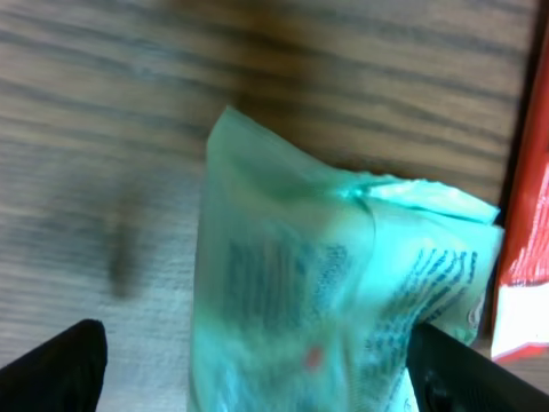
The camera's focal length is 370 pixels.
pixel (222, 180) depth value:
8.9 centimetres
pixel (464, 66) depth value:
8.6 centimetres
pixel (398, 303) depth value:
9.4 centimetres
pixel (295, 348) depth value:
9.4 centimetres
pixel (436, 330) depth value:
8.7 centimetres
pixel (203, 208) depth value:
9.5 centimetres
